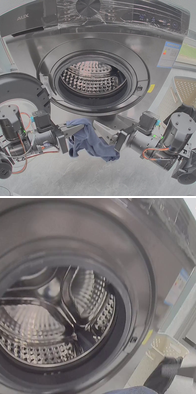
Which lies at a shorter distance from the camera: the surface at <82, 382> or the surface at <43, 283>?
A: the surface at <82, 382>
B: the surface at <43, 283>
A: the surface at <82, 382>

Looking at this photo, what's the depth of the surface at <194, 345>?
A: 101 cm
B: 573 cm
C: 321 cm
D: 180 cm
D: 180 cm

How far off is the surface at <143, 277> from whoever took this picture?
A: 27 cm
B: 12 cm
A: 27 cm

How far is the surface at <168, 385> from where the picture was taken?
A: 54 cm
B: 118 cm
A: 54 cm

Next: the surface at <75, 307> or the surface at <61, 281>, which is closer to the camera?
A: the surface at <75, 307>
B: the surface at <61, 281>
B: the surface at <61, 281>

